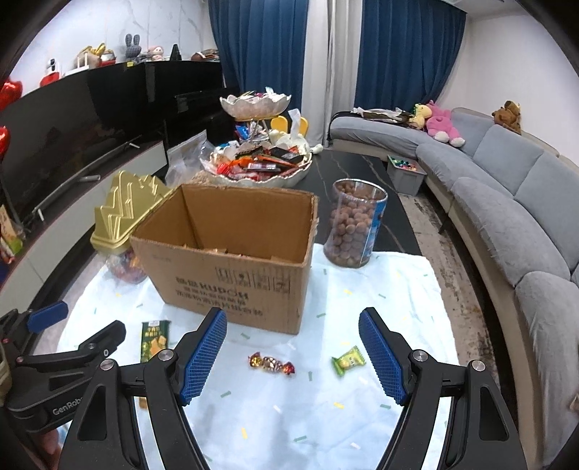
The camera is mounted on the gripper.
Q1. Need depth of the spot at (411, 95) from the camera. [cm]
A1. About 179.0 centimetres.

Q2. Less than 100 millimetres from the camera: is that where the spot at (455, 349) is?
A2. No.

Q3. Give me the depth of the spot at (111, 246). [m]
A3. About 0.292 metres.

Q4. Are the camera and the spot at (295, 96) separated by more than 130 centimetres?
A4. Yes.

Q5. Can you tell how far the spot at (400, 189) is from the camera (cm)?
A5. About 151.2 centimetres.

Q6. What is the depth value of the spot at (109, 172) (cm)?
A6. About 96.9 centimetres.

